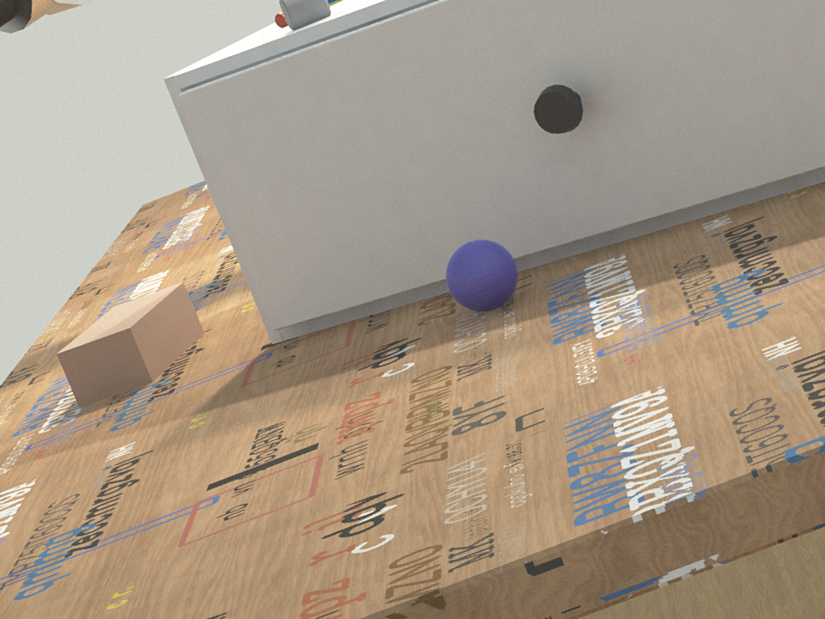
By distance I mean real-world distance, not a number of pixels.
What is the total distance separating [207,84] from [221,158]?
0.046m

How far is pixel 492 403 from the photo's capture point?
1.378m

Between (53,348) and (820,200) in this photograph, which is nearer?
(820,200)

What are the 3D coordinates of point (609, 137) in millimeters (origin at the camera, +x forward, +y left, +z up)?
(1637, -110, 97)

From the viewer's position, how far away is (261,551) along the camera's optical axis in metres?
1.267

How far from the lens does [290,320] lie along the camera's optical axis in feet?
5.807

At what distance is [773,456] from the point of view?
109.3cm

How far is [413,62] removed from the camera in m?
1.676

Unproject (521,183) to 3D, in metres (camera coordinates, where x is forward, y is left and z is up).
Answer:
(1.671, -0.062, 0.072)

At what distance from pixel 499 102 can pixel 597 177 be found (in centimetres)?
7.1

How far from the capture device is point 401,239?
67.62 inches

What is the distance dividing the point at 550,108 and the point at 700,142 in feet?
0.279

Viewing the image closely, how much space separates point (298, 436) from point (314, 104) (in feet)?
0.969

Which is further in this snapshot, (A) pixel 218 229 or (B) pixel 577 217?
(A) pixel 218 229

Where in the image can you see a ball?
(481, 275)

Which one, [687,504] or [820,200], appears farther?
[820,200]

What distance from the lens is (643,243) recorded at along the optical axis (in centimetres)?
163.4

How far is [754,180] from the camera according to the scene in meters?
1.607
